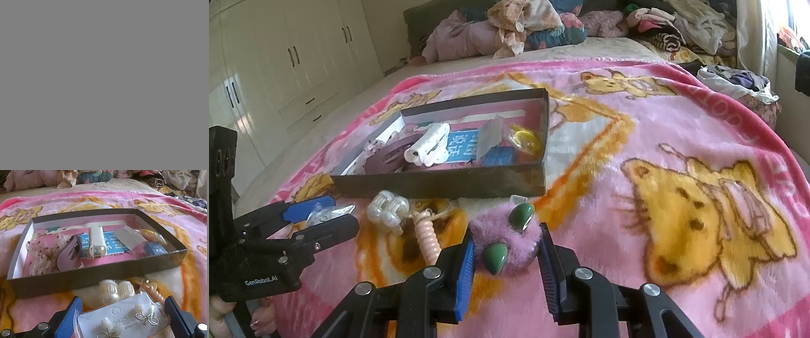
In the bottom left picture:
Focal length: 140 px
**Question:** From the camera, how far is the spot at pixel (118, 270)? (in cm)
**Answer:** 19.7 cm

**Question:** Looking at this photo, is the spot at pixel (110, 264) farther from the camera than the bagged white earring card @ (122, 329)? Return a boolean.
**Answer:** True

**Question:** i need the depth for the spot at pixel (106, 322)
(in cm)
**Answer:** 8.8 cm

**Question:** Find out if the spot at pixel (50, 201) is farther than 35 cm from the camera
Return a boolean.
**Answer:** True

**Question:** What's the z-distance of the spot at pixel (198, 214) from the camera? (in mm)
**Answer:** 478 mm

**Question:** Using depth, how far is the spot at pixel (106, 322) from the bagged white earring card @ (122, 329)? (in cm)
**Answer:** 1.2 cm

